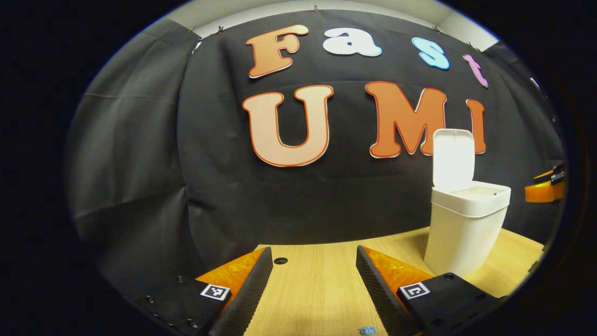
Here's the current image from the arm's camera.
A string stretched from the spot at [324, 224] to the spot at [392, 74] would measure 0.748 m.
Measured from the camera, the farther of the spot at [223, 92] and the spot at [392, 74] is the spot at [223, 92].
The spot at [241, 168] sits 0.648 m from the camera.
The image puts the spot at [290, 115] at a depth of 0.592 m.
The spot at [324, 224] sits 0.645 m from the camera.
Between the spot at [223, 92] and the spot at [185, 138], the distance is 0.269 m.
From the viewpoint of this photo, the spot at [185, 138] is 0.540 m away.
